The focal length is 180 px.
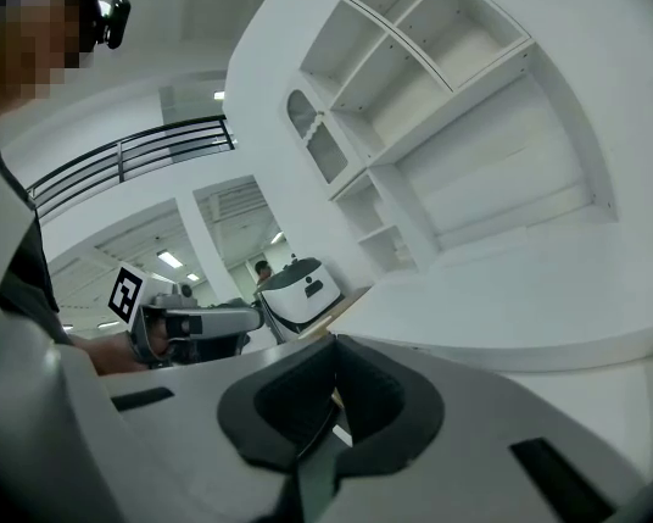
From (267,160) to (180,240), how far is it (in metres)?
2.450

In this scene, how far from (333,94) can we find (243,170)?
1827 mm

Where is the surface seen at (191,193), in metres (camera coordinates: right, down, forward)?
(-1.522, -0.729, 1.728)

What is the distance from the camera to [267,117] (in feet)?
4.547

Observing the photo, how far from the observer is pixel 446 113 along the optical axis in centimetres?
42.6

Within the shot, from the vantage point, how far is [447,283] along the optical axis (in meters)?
0.546

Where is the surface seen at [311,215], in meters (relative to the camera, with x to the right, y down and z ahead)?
(-0.134, -0.400, 1.555)

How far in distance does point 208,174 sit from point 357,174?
2027mm

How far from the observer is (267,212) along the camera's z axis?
371.5 centimetres

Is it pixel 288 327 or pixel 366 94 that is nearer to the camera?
pixel 366 94

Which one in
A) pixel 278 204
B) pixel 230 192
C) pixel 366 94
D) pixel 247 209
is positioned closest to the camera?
pixel 366 94

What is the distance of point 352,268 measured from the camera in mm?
1461

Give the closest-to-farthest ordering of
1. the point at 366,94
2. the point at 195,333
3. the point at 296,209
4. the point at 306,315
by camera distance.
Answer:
the point at 195,333, the point at 366,94, the point at 306,315, the point at 296,209

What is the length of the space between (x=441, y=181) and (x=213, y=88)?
179.14 inches

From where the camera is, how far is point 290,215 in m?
1.851

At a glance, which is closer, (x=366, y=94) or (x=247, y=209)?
(x=366, y=94)

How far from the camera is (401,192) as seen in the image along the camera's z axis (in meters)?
0.749

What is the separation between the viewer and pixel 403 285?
73.0 cm

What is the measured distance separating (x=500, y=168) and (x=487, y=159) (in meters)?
0.060

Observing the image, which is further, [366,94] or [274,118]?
[274,118]

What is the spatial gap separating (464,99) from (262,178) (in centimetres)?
207.2

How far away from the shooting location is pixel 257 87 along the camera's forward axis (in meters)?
1.266

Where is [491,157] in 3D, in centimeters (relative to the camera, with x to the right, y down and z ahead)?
(62.1, -37.7, 47.5)
